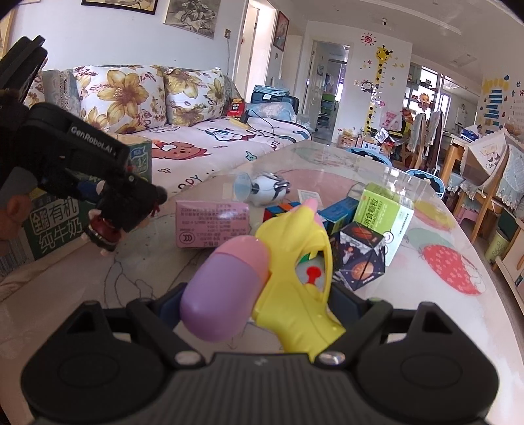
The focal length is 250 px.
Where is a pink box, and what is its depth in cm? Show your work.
Pixel: (204, 225)
Edges: (176, 224), (249, 224)
Size in pixels = 249 - 176 = 73 px
Real size ≈ 6.7 cm
Depth = focal length · real size / size in pixels = 250 · 6.7 / 73 = 22.9 cm
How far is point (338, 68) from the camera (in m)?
4.107
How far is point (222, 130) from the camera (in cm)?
133.0
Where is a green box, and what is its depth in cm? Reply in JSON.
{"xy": [384, 211], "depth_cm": 26.3}
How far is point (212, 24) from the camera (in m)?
1.417
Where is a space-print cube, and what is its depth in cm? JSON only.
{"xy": [359, 248], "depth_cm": 21.4}
